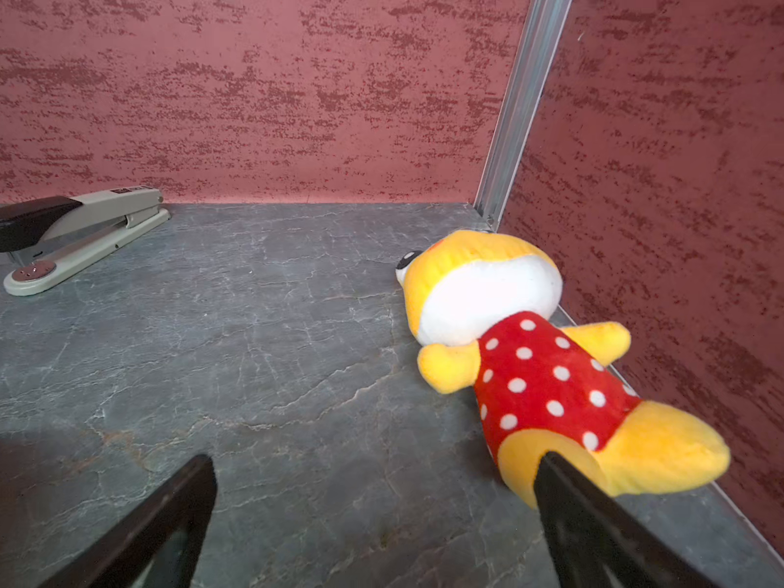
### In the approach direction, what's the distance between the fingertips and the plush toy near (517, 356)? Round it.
approximately 9 cm

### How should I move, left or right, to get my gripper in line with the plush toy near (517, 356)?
right

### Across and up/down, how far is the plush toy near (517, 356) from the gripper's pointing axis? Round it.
right: 8 cm, down: 3 cm

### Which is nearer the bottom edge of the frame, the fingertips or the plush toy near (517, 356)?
the fingertips

